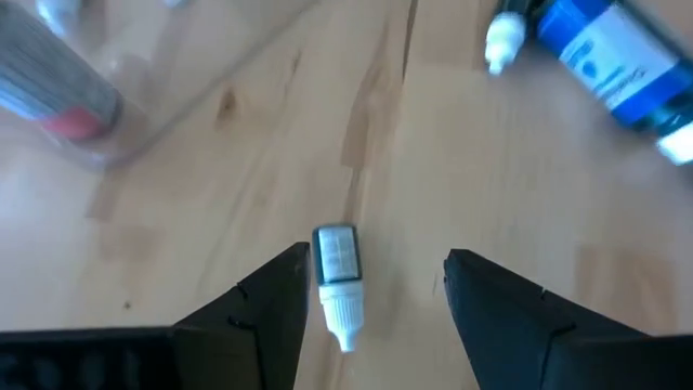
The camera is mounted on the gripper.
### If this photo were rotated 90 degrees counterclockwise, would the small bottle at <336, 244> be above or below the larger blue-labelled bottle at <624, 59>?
below

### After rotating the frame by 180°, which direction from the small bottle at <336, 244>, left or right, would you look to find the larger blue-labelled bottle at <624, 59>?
left

